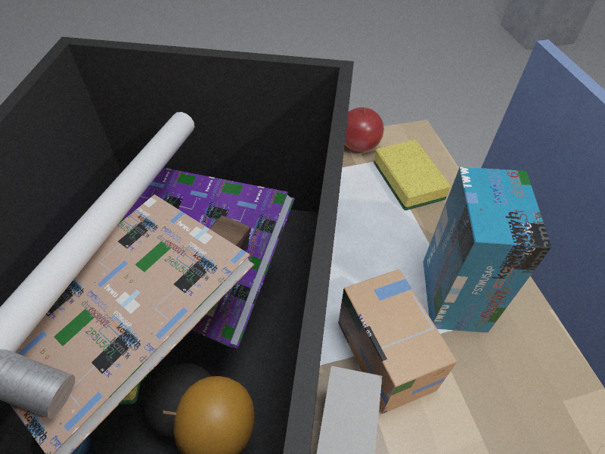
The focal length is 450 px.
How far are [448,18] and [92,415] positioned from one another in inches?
102.06

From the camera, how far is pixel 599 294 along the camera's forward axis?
0.66m

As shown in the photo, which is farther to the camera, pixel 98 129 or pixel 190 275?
pixel 98 129

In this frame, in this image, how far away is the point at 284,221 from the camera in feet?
1.39

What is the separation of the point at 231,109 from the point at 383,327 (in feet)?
0.91

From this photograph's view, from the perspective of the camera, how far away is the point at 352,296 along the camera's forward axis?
44.3 centimetres

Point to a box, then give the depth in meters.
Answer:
(482, 248), 0.387 meters

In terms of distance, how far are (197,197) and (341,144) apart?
0.565ft

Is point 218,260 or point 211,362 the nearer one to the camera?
point 218,260

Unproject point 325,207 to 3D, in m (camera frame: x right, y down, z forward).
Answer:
(0.017, -0.014, 0.325)

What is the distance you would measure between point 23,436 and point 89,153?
0.30 m

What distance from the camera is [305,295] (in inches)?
20.80

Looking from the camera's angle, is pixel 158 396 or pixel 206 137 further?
pixel 206 137

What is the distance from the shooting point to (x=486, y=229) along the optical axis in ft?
1.28

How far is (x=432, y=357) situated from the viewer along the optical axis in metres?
0.41

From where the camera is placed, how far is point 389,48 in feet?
7.22

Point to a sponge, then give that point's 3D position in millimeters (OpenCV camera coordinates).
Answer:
(411, 175), at (148, -70, 618)

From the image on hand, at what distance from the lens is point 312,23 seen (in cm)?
233.8

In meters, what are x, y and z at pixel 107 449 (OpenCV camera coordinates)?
(-0.182, 0.207, 0.423)
